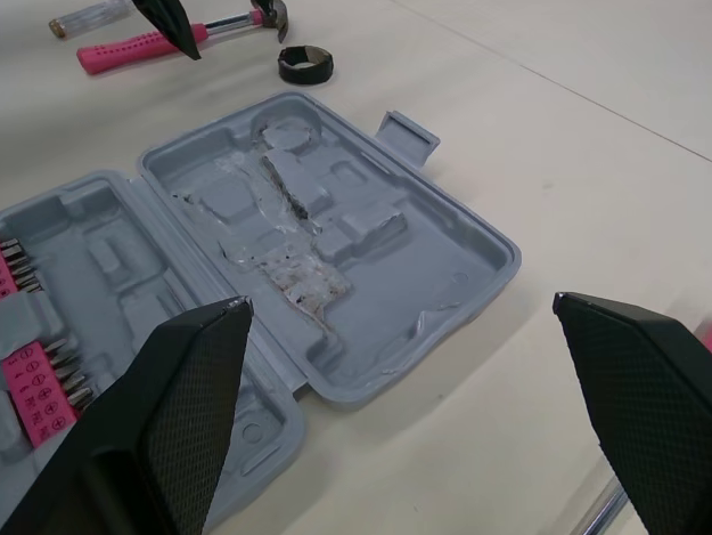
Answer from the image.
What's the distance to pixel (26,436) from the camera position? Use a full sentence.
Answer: Pixel (26,436) sits 18 centimeters from the camera.
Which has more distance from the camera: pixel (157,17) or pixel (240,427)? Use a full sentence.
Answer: Between pixel (240,427) and pixel (157,17), the greater distance from the camera belongs to pixel (157,17).
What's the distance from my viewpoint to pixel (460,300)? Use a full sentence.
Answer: The image puts pixel (460,300) at a depth of 22 centimeters.
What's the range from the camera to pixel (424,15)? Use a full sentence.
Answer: Pixel (424,15) lies at roughly 44 centimeters from the camera.
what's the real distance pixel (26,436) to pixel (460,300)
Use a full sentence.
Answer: The Euclidean distance from pixel (26,436) to pixel (460,300) measures 19 centimeters.
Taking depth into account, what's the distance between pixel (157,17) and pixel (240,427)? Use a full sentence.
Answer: Measured point to point, pixel (157,17) and pixel (240,427) are 26 centimeters apart.
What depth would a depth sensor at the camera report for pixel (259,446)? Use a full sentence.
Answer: In this image, the depth of pixel (259,446) is roughly 17 centimeters.
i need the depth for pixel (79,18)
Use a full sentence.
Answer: The scene depth at pixel (79,18) is 40 centimeters.
